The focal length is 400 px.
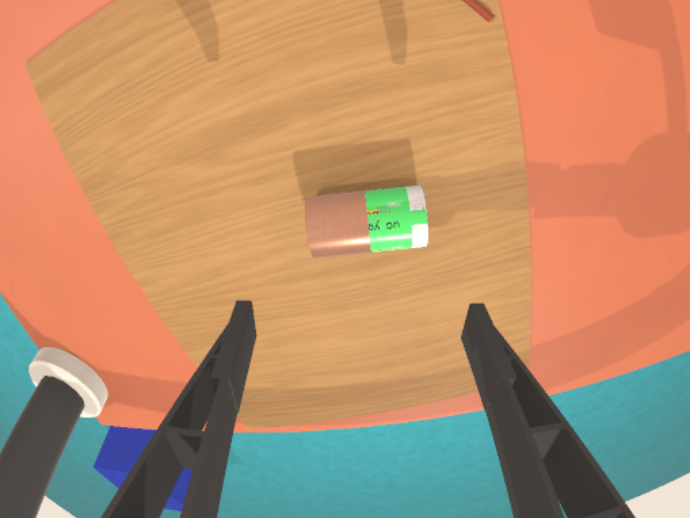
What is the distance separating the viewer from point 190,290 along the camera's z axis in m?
0.261

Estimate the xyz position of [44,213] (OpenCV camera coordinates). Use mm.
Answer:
(-219, -30, 230)

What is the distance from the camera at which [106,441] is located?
1.460 metres

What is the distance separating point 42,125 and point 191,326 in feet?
0.589

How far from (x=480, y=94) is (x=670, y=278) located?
24.4cm

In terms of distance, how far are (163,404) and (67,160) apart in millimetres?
253

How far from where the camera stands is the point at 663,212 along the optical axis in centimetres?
22.5

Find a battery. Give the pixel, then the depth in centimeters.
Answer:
[366,221], 19.4 centimeters

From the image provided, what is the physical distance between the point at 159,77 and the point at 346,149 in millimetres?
110

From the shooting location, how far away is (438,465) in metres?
2.083

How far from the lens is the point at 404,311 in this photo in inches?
10.58

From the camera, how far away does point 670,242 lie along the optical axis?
0.786 feet

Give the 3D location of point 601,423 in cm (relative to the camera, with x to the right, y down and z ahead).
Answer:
(156.3, 102.9, 194.2)

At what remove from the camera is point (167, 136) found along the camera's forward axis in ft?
0.654

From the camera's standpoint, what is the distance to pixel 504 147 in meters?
0.202
